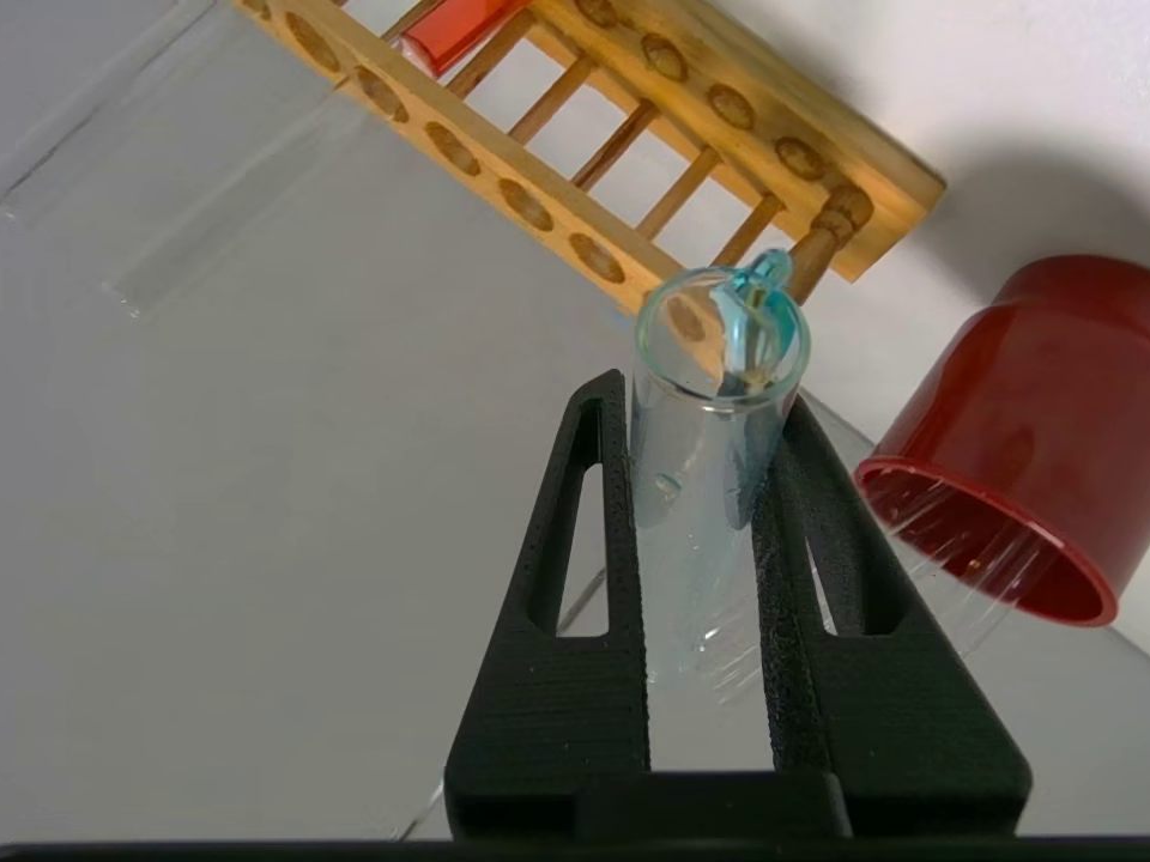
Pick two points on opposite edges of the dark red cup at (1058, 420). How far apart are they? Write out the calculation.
True size ≈ 9.8 cm
Edges: (991, 534), (1149, 271)
Apparent size = √((1149 - 991)² + (534 - 271)²) = 307 px
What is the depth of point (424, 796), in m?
0.404
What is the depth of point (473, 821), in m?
0.067
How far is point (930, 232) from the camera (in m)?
0.277
